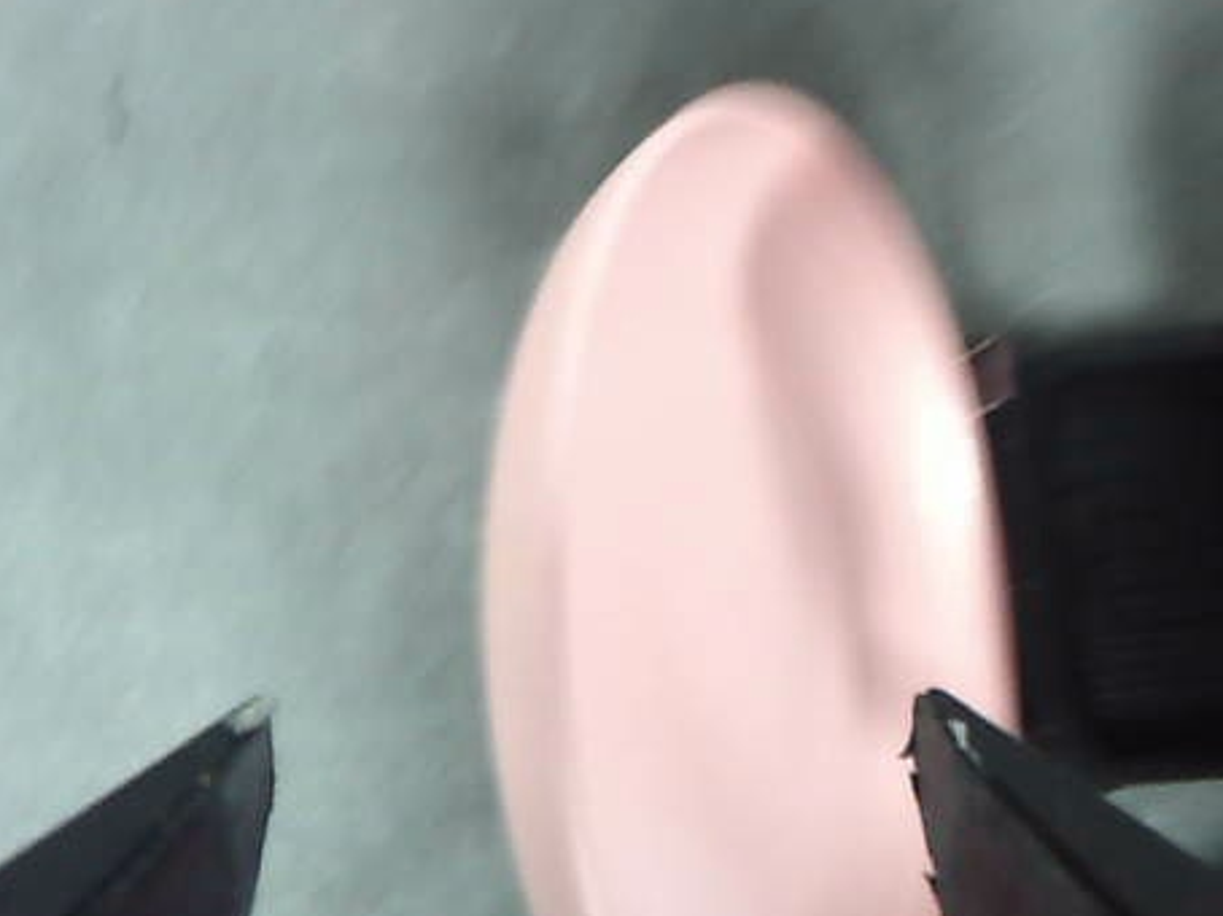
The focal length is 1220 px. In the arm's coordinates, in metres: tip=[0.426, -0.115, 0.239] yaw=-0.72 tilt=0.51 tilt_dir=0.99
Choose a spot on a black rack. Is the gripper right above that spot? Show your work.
Black rack: at (1173, 532)
Where the gripper would land: (649, 685)
Gap right in the image ~ 0.131 m
Gap up in the image ~ 0.034 m
Image right, in the arm's axes = (cos(yaw), sin(yaw)) = (cos(-0.72), sin(-0.72)) = (0.752, -0.659)
Image up, in the arm's axes = (-sin(yaw), cos(yaw)) = (0.659, 0.752)
Move = gap right * image right + gap up * image up = 0.131 * (0.752, -0.659) + 0.034 * (0.659, 0.752) = (0.121, -0.061) m
New position = tip + move = (0.426, -0.115) + (0.121, -0.061) = (0.547, -0.176) m
Length of the move = sqrt(0.121**2 + (-0.061)**2) = 0.136 m
Lined up (within 0.02 m)? 0.136 >= 0.02, so no
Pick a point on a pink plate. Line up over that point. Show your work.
Pink plate: at (755, 604)
Where the gripper would land: (649, 685)
Gap right in the image ~ 0.021 m
Gap up in the image ~ 0.014 m
Image right, in the arm's axes = (cos(yaw), sin(yaw)) = (cos(-0.72), sin(-0.72)) = (0.752, -0.659)
Image up, in the arm's axes = (-sin(yaw), cos(yaw)) = (0.659, 0.752)
Move = gap right * image right + gap up * image up = 0.021 * (0.752, -0.659) + 0.014 * (0.659, 0.752) = (0.025, -0.003) m
New position = tip + move = (0.426, -0.115) + (0.025, -0.003) = (0.451, -0.118) m
Length of the move = sqrt(0.025**2 + (-0.003)**2) = 0.025 m
Lined up before the move (within 0.02 m)? 0.025 >= 0.02, so no
